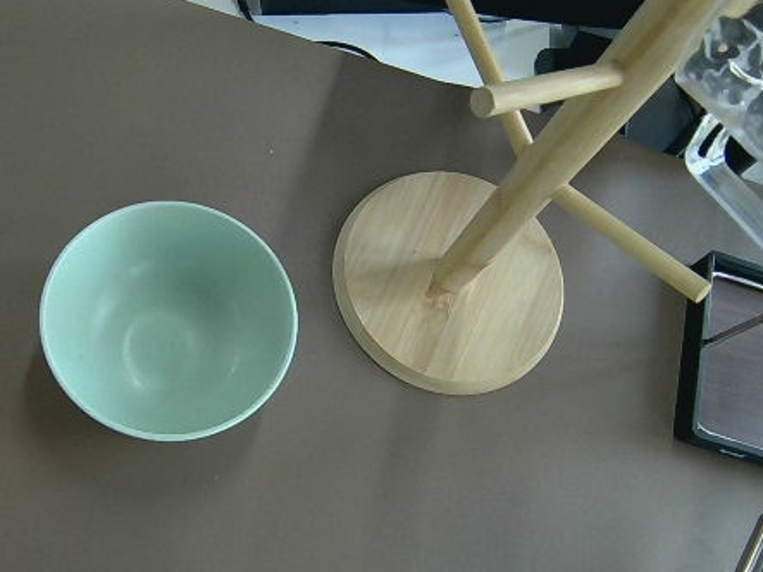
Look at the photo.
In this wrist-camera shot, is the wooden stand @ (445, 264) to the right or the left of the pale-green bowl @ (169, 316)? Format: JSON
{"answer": "right"}
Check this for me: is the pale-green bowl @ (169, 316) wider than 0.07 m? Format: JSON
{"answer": true}
